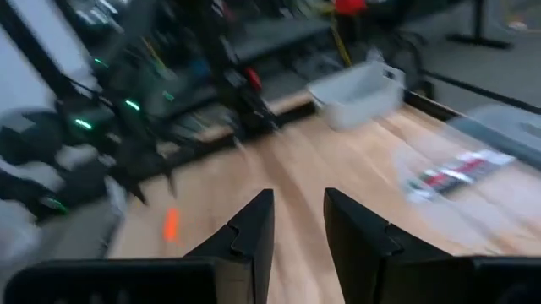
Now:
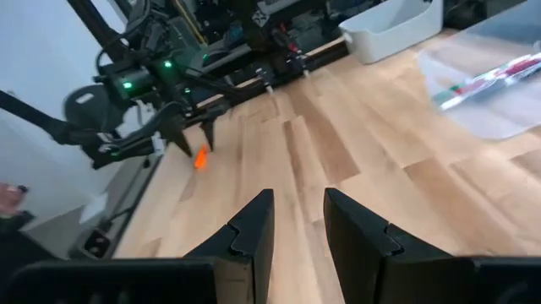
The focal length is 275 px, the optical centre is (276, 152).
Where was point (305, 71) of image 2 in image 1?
[276, 131]
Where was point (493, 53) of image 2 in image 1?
[447, 140]
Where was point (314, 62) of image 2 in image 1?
[282, 118]
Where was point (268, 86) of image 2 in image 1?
[237, 141]
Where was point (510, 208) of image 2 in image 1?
out of view
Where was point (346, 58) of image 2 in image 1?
[314, 119]
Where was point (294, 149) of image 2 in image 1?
hidden
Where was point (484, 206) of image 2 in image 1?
out of view
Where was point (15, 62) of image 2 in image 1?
out of view
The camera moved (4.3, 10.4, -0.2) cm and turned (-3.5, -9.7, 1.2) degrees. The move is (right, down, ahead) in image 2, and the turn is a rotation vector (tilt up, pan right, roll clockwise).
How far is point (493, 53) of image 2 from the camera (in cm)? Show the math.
In image 1: (447, 140)
Lens distortion: small
Corrected for the turn = (447, 140) rotated by (3.5, 9.7, -1.2) degrees = (521, 116)
Parallax in y = 116 − 53 = 63 px
Pixels from centre = 116 − 152 = -36 px
Depth = (focal length × move down − pixels from centre × move ahead) / parallax = (275 × 10.4 − (-36) × (-0.2)) / 63 = (2860 − 7.2) / 63 = 2852.8 / 63 = 45.3 cm
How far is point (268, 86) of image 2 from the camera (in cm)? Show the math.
In image 1: (237, 141)
Lens distortion: small
Corrected for the turn = (237, 141) rotated by (3.5, 9.7, -1.2) degrees = (283, 125)
Parallax in y = 125 − 86 = 39 px
Pixels from centre = 125 − 152 = -27 px
Depth = (focal length × move down − pixels from centre × move ahead) / parallax = (275 × 10.4 − (-27) × (-0.2)) / 39 = (2860 − 5.4) / 39 = 2854.6 / 39 = 73.2 cm
